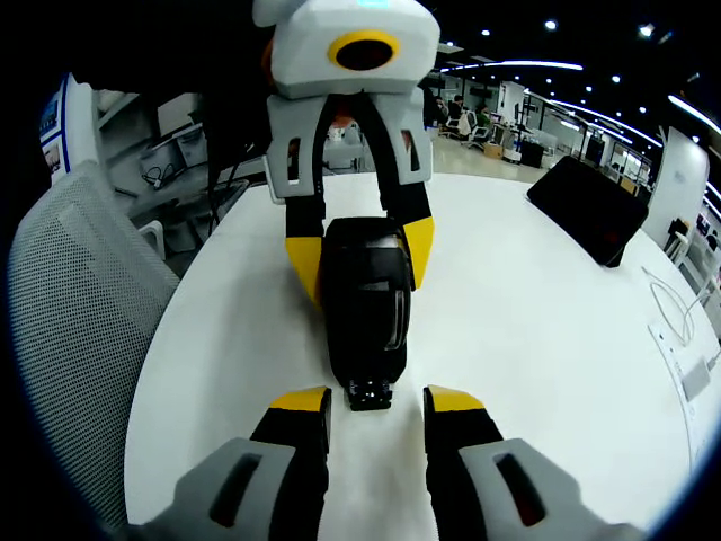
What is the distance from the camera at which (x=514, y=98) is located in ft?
12.075

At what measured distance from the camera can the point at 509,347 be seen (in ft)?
0.508

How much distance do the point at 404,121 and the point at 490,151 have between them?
4921mm

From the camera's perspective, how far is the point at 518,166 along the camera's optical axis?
3537 millimetres

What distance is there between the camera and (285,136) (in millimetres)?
105

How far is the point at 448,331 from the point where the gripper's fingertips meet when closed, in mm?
73

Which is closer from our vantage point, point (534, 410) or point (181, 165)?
point (534, 410)

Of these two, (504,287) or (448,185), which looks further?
(448,185)

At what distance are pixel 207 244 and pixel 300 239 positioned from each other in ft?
0.778

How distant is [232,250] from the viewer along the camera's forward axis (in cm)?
25.5

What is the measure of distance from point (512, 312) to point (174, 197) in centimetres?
131.8

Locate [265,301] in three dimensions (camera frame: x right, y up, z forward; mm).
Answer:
(-91, -21, 195)

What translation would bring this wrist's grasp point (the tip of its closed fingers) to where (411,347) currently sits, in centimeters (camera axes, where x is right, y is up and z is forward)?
(2.5, 1.2, 3.5)

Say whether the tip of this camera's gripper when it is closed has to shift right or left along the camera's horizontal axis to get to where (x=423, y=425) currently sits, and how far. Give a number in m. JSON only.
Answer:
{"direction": "right", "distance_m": 0.027}

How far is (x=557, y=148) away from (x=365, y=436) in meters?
6.152

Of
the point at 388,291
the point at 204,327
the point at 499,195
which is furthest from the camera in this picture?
the point at 499,195

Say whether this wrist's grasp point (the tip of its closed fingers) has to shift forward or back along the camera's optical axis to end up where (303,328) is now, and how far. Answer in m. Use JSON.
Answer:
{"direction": "forward", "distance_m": 0.049}

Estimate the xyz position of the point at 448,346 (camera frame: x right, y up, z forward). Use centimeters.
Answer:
(5.6, -5.0, 16.0)

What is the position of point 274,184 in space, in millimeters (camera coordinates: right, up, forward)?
(-50, 49, 113)

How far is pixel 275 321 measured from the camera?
178 mm

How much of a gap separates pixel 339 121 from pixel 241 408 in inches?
7.93

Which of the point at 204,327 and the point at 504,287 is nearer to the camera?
the point at 204,327

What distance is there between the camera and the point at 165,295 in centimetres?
19.7

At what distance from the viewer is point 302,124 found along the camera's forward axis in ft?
0.339

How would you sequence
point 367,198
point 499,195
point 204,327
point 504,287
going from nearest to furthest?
point 204,327 < point 504,287 < point 367,198 < point 499,195

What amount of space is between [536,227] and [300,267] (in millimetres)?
349

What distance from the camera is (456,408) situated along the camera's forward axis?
81mm
